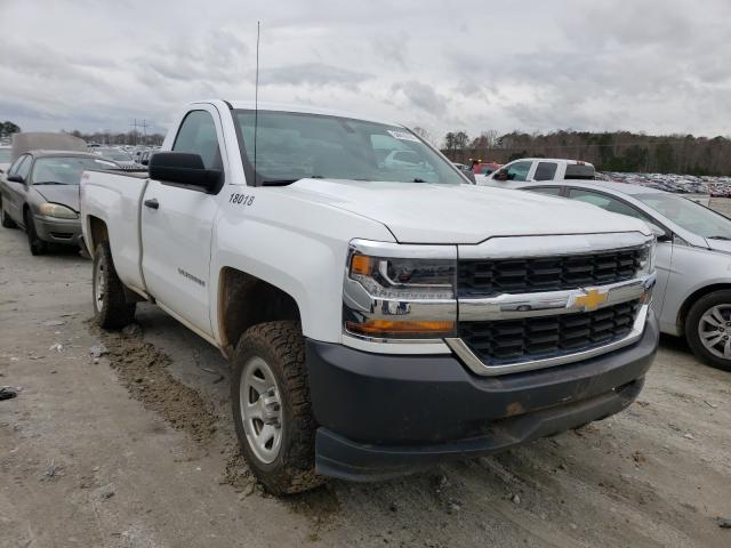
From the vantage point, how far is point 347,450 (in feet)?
7.66

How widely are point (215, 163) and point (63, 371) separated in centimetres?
219

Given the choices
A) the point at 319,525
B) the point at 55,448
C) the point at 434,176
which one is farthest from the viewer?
the point at 434,176

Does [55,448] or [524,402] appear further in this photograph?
[55,448]

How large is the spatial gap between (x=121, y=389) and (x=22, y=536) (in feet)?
5.60

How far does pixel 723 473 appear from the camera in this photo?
11.5 feet

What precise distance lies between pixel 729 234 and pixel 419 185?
415 cm

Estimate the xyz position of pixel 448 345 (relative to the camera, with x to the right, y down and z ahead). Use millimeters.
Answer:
(315, 272, 2264)

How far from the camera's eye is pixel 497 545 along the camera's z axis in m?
2.68

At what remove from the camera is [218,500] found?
2.92m

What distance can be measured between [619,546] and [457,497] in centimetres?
77

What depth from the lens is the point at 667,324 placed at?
5.69 metres

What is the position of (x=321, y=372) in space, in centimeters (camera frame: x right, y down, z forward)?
(-17, 39, 232)

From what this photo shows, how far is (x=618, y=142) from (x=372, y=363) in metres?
84.4

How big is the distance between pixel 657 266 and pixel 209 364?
4245mm

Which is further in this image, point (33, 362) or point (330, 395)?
point (33, 362)

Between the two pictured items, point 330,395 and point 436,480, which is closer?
point 330,395

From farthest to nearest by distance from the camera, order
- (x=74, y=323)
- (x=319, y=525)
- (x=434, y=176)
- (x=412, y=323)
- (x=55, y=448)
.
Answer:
(x=74, y=323) > (x=434, y=176) > (x=55, y=448) > (x=319, y=525) > (x=412, y=323)

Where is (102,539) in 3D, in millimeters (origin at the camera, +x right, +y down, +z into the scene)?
(-1149, 1159, 2598)

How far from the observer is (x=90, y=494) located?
9.59 feet

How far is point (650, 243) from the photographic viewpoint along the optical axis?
3.04 m

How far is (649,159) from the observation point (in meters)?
78.6

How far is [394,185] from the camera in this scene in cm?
341
